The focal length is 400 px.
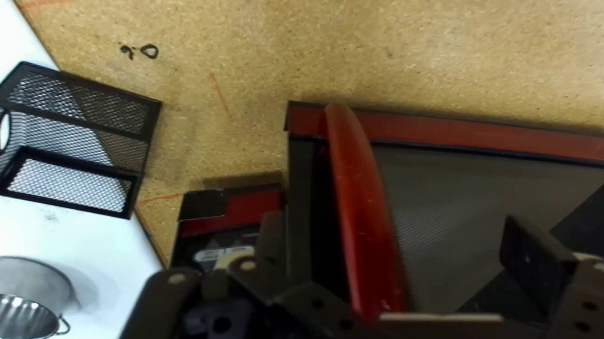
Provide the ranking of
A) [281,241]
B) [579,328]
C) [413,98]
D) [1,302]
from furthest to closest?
[1,302]
[413,98]
[281,241]
[579,328]

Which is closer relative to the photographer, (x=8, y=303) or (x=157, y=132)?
(x=157, y=132)

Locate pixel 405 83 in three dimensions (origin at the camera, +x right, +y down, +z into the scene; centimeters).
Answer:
(9.5, -7.9, 36.7)

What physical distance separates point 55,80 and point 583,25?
443 mm

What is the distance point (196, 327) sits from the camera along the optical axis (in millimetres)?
108

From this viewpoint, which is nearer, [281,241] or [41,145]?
[281,241]

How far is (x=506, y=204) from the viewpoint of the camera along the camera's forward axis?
1.060ft

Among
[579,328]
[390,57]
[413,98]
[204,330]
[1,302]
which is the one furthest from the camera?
[1,302]

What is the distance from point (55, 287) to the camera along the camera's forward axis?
51.3 centimetres

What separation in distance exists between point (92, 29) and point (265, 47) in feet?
0.447

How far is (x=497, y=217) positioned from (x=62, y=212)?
1.452 feet

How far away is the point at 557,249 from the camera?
0.125 meters

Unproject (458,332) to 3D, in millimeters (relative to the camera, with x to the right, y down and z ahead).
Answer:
(35, 37, 89)

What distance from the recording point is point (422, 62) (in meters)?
0.354

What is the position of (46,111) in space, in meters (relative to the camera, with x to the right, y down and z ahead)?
(-0.191, -0.044, 0.313)

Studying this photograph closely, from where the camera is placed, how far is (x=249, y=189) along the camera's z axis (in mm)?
403

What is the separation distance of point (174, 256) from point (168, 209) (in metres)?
0.122

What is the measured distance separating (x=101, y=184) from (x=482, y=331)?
39.5 cm

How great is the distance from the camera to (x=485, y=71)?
0.361m

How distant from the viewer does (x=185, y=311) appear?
0.316 feet

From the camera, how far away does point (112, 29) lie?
330 mm

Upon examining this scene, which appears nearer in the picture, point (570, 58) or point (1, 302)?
point (570, 58)

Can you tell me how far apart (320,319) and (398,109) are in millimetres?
325
